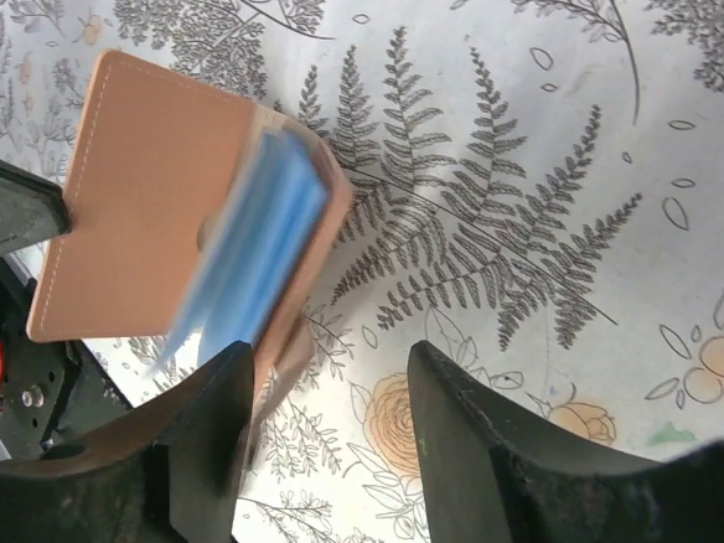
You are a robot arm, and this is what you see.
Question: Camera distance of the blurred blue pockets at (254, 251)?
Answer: Estimated at 16.5 cm.

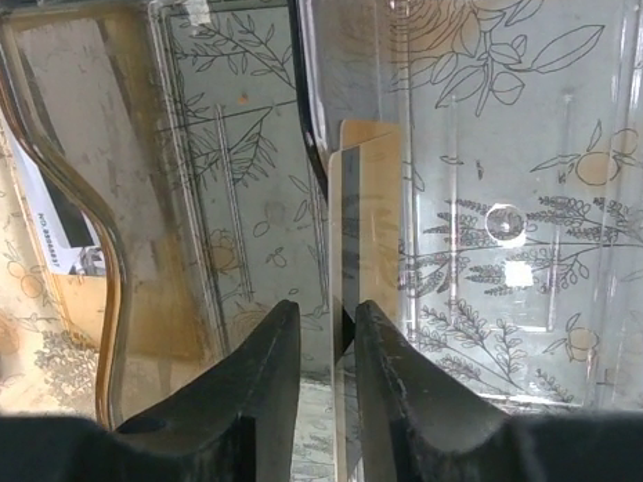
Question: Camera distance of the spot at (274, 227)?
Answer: Estimated at 21.8 cm.

